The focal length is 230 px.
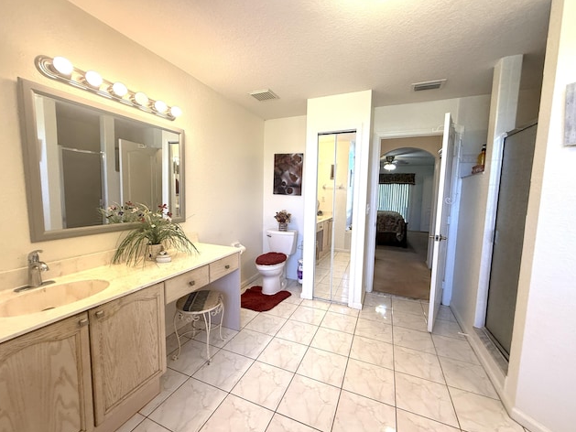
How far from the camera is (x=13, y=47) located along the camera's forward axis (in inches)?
46.1

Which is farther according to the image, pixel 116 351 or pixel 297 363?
pixel 297 363

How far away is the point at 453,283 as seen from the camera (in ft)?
9.05

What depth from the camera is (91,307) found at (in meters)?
1.06

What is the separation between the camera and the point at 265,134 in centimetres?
340

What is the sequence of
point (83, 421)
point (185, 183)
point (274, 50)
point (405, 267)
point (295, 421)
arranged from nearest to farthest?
point (83, 421)
point (295, 421)
point (274, 50)
point (185, 183)
point (405, 267)

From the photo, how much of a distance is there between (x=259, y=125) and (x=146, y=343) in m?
2.82

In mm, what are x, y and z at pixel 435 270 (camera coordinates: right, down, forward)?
(1360, 503, 2147)

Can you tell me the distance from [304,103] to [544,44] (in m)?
1.99

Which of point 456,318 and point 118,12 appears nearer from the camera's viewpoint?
point 118,12

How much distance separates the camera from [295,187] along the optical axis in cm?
325

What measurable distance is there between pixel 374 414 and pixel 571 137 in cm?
180

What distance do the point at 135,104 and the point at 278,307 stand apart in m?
2.32

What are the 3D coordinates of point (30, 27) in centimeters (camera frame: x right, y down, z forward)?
(-135, -99, 123)

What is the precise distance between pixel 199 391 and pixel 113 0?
96.2 inches

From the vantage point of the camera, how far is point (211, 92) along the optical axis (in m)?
2.44

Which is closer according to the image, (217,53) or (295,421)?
(295,421)

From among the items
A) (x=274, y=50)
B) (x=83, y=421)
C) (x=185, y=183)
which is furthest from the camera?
(x=185, y=183)

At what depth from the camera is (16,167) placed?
121 centimetres

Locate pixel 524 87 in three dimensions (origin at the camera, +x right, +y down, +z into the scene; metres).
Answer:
(2.28, -1.24, 2.24)

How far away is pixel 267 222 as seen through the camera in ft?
11.4

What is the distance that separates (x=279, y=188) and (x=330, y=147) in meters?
0.96

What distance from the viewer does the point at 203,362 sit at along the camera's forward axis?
1.79m
